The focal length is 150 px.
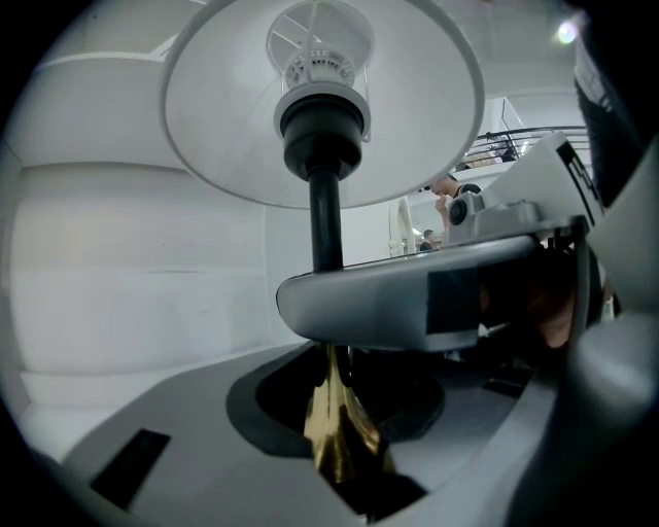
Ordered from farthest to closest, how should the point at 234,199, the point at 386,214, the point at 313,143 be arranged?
the point at 386,214, the point at 234,199, the point at 313,143

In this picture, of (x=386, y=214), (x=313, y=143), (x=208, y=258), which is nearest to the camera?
(x=313, y=143)

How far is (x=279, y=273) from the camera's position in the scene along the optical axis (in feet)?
1.37

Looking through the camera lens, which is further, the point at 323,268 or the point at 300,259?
the point at 300,259

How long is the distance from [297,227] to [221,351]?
1.293 feet

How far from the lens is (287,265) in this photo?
44.0cm

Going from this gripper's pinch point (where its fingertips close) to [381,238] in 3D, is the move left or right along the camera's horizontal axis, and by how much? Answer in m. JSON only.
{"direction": "right", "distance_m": 0.313}

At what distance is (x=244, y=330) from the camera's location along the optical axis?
1.096ft

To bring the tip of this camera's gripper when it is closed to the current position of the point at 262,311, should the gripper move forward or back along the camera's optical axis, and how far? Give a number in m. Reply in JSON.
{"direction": "forward", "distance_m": 0.264}

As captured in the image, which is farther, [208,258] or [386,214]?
[386,214]

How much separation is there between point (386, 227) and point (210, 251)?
3.302 ft

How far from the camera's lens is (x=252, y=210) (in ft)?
1.22

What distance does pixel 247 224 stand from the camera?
0.36m

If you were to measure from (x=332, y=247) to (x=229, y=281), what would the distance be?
33.9 centimetres

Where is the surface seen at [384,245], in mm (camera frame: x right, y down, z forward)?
(351, -105, 979)

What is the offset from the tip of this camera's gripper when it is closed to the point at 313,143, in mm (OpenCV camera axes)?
(-18, -121, -34)

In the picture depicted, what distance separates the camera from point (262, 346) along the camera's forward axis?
1.178ft

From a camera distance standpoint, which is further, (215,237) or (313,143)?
(215,237)

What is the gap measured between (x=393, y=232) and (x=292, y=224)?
82.3 cm

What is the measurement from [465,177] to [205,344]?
173.67 inches

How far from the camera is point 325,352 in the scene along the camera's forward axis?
0.09 meters

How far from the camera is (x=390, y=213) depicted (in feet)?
3.53

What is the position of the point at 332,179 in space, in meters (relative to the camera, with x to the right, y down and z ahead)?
(0.001, -0.049, 0.087)

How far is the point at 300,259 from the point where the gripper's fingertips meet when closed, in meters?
0.38

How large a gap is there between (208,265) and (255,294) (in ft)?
0.44

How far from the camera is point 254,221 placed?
1.231 ft

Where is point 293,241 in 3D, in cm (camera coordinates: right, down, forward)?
(-11.2, -6.1, 46.0)
